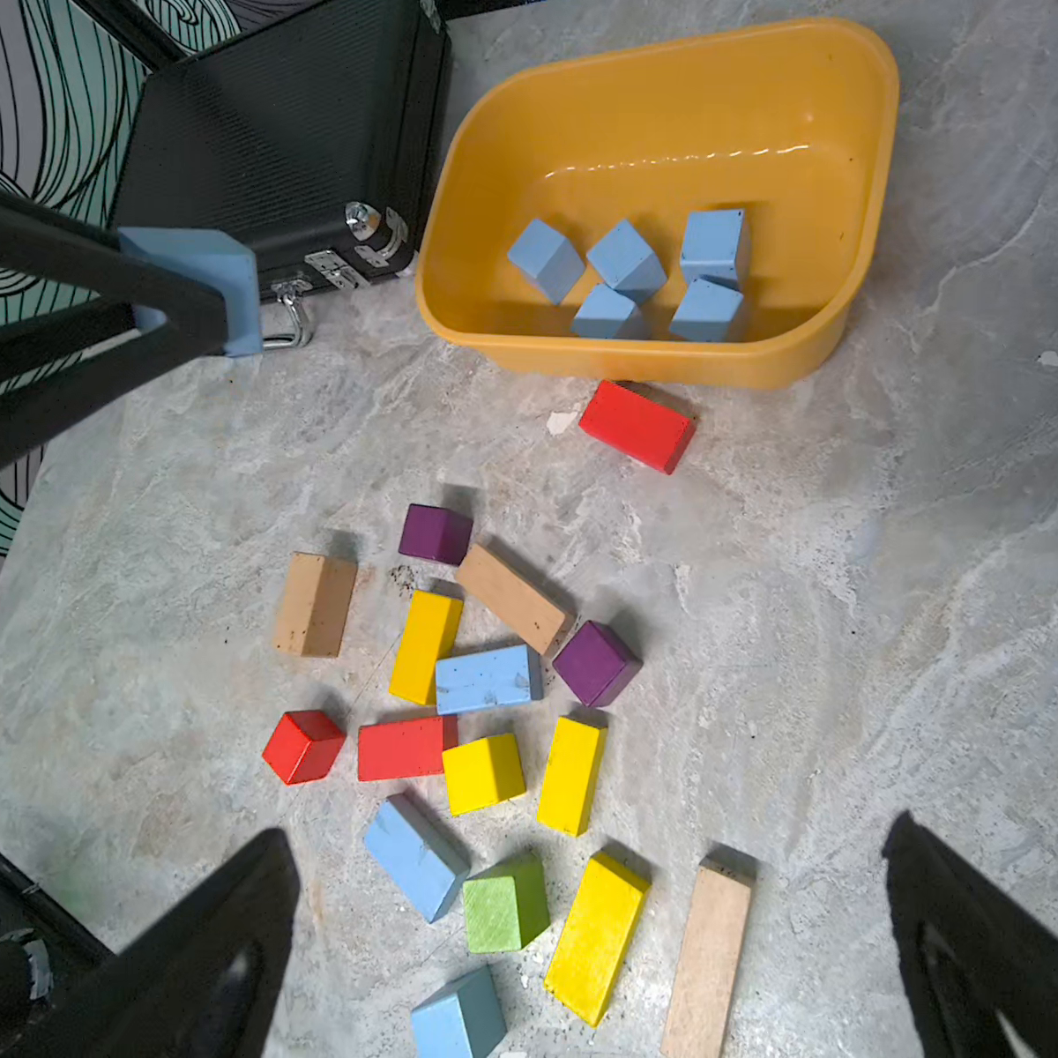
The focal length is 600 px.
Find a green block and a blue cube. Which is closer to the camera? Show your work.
Green block: pixel (505, 909), depth ~ 28.7 cm
Blue cube: pixel (547, 258), depth ~ 35.9 cm
Depths: 28.7 < 35.9
Answer: green block
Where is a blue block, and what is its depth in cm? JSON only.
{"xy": [417, 853], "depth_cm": 32.1}
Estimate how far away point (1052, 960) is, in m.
0.067
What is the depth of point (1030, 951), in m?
0.068
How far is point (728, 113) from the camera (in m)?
0.339
